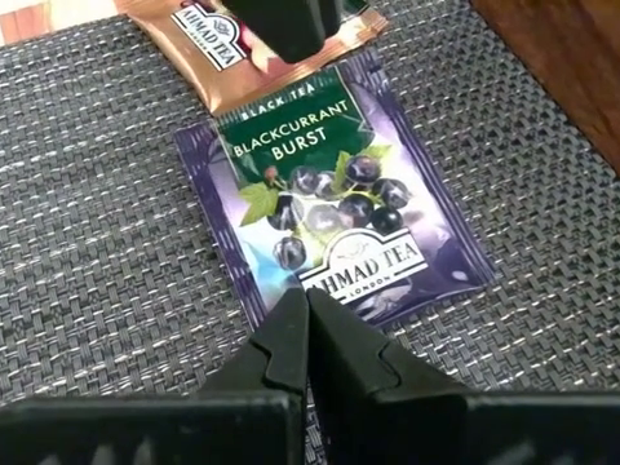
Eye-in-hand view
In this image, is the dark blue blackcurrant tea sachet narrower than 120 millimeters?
yes

